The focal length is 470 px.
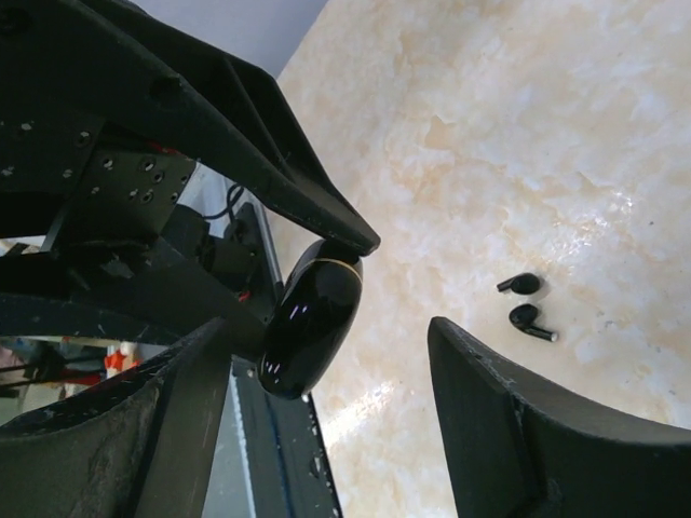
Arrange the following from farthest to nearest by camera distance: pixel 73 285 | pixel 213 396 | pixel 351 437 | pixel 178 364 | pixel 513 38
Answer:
pixel 351 437 > pixel 513 38 > pixel 73 285 > pixel 213 396 > pixel 178 364

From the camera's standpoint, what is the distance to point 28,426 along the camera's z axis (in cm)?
6.5

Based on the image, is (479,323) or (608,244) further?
(479,323)

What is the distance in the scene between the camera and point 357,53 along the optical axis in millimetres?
529

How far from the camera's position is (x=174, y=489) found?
0.309 feet

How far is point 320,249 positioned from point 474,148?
0.861ft

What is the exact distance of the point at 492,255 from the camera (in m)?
0.34

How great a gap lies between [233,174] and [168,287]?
2.46 inches

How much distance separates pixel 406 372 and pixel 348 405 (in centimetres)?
7.3

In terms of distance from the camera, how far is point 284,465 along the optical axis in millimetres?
460

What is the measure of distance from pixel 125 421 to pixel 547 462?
64 mm

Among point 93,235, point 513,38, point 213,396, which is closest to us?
point 213,396

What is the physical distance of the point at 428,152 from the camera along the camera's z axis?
0.41m

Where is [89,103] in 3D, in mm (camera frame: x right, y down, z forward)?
(-61, -37, 109)

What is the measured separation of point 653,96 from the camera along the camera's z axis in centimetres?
27.7

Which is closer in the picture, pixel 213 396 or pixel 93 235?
pixel 213 396

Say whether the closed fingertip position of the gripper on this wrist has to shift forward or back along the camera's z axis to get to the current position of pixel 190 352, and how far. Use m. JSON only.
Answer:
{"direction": "back", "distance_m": 0.041}

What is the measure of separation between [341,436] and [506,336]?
0.18m

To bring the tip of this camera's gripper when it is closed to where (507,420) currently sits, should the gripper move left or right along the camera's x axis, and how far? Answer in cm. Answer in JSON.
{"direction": "right", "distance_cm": 3.3}

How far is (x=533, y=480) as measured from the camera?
7.1 centimetres

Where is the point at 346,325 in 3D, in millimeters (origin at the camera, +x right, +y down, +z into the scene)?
(0, 20, 139)

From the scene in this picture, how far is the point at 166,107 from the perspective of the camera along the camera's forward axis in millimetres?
118

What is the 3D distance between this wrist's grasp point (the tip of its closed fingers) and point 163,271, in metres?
0.07

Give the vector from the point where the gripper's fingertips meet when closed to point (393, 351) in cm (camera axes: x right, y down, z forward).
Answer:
(4.5, 5.5, 24.0)

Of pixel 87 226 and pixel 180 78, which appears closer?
pixel 180 78

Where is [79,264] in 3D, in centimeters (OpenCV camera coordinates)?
(-8.9, 0.2, 15.5)

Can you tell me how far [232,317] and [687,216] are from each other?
0.24 metres
